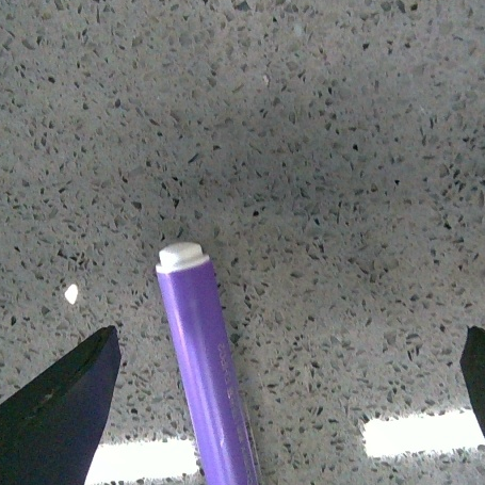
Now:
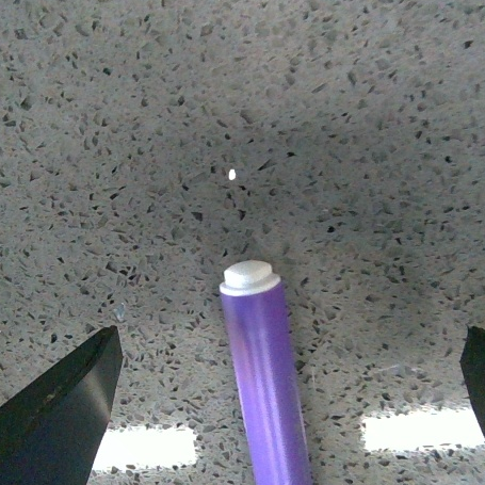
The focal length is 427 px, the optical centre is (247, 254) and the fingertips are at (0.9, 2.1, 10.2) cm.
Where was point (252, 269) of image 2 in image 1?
[183, 248]
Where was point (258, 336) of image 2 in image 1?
[190, 310]
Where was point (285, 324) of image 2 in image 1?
[216, 299]
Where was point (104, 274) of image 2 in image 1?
[57, 260]
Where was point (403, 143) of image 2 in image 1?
[315, 134]
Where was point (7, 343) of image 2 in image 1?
out of view
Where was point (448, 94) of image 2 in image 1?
[351, 90]
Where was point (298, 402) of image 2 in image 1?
[233, 371]
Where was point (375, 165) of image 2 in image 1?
[291, 154]
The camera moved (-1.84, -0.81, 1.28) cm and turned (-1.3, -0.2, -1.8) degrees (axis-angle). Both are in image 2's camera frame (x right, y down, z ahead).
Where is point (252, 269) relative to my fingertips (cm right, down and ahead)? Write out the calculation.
Match in image 1: (183, 248)
Lens distortion: small
Without the rotation = (183, 248) rotated by (1.3, 0.2, 1.8) degrees = (185, 236)
Parallax in x = 185 − 252 = -67 px
Pixels from centre = 185 − 247 = -62 px
Depth = (focal length × move right − pixels from centre × move ahead) / parallax = (427 × (-1.84) − (-62) × 1.28) / (-67) = (-785.68 − (-79.36)) / (-67) = -706.32 / (-67) = 10.5 cm
Right of the camera = (x − centre x) × depth / focal length = (252 − 247) × 10.5 / 427 = 0.1 cm
Down from the camera = (y − centre y) × depth / focal length = (269 − 254) × 10.5 / 427 = 0.4 cm
From the fingertips = (right, down, depth) − fingertips = (0.1, 0.4, 10.5) − (0.9, 2.1, 10.2) = (-0.8, -1.7, 0.3) cm
Would closing now pinch that exact spot? maybe
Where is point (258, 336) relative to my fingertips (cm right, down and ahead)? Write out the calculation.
Match in image 1: (190, 310)
Lens distortion: small
Without the rotation = (190, 310) rotated by (1.3, 0.2, 1.8) degrees = (190, 298)
Parallax in x = 190 − 258 = -68 px
Pixels from centre = 190 − 247 = -57 px
Depth = (focal length × move right − pixels from centre × move ahead) / parallax = (427 × (-1.84) − (-57) × 1.28) / (-68) = (-785.68 − (-72.96)) / (-68) = -712.72 / (-68) = 10.5 cm
Right of the camera = (x − centre x) × depth / focal length = (258 − 247) × 10.5 / 427 = 0.3 cm
Down from the camera = (y − centre y) × depth / focal length = (336 − 254) × 10.5 / 427 = 2.0 cm
From the fingertips = (right, down, depth) − fingertips = (0.3, 2.0, 10.5) − (0.9, 2.1, 10.2) = (-0.6, -0.1, 0.3) cm
Would closing now pinch that exact spot? yes
